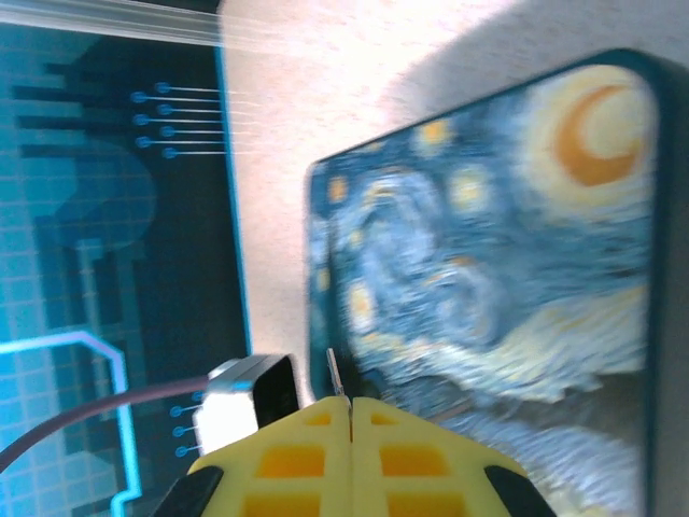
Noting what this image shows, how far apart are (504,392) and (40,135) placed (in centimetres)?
76.4

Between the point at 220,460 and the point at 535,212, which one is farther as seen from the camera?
the point at 535,212

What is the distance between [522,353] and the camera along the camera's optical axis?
4.17 inches

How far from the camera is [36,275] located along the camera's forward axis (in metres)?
0.636

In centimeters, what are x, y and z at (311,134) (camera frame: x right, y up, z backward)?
(-3.3, 12.2, -39.9)

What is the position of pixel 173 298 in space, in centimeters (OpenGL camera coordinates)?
(-29.8, -6.2, -72.8)

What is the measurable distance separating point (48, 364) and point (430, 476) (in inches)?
29.94

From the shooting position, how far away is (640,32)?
14.4 cm

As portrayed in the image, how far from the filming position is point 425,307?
139 mm

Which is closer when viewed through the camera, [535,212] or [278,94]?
[535,212]

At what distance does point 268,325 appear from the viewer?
0.603 metres

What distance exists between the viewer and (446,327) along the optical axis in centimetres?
13.0

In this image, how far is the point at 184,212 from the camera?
0.734 metres

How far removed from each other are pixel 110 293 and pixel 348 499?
736mm

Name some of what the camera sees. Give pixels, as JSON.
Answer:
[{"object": "thin key", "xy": [335, 373]}]

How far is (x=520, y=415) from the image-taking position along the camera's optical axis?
106 millimetres

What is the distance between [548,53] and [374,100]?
5.56 inches

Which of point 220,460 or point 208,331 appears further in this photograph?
point 208,331
